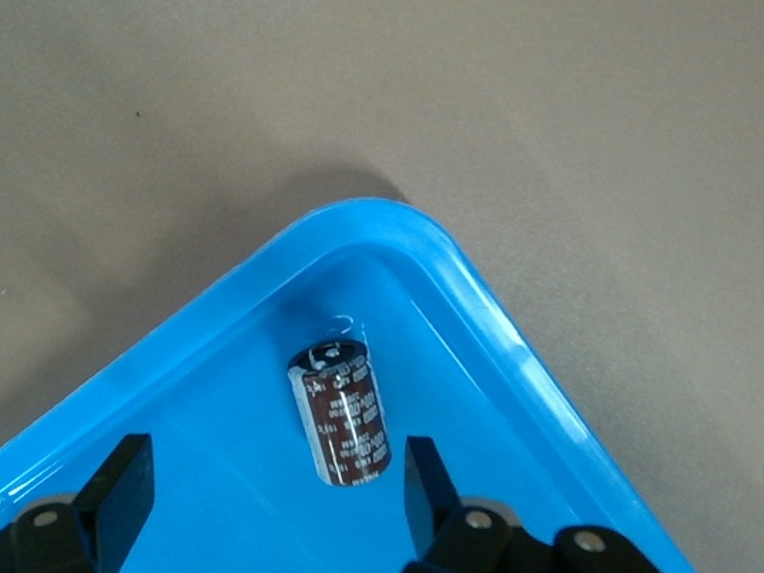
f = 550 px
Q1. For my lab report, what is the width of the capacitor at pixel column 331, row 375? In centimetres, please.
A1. About 2.8 cm

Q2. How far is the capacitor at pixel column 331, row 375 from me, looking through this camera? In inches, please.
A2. About 7.5 in

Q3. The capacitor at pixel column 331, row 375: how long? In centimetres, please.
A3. About 5.2 cm

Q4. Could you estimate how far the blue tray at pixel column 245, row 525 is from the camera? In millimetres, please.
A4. About 240 mm

